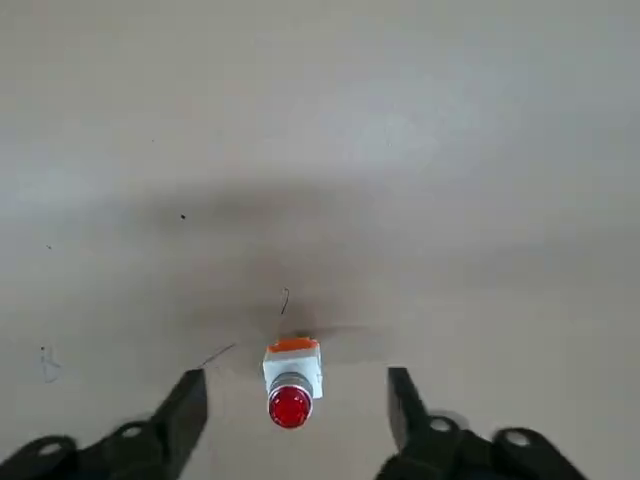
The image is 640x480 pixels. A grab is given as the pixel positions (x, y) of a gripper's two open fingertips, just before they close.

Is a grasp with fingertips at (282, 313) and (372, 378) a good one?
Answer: No

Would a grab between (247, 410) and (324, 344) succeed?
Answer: Yes

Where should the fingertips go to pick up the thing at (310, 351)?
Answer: [[249, 383], [337, 383]]

